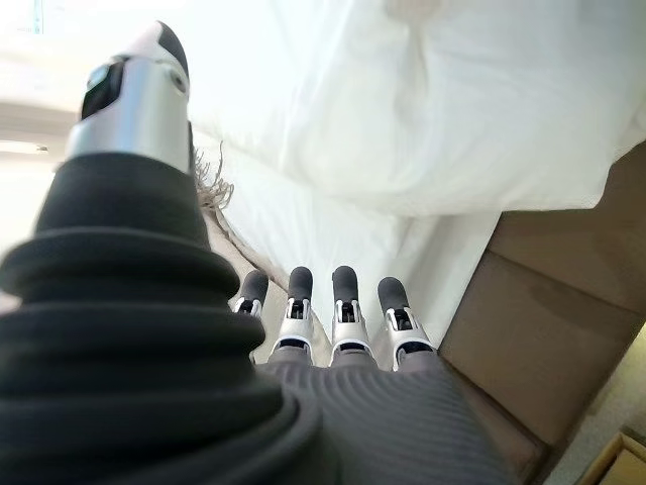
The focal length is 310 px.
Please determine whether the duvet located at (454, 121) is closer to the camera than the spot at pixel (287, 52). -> yes
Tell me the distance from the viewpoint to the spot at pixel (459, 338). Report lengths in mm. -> 473 mm
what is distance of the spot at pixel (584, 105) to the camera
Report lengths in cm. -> 21.4 cm
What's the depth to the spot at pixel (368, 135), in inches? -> 10.7 in
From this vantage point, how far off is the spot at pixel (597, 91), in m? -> 0.213 m
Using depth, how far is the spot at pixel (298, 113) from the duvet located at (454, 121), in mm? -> 141 mm
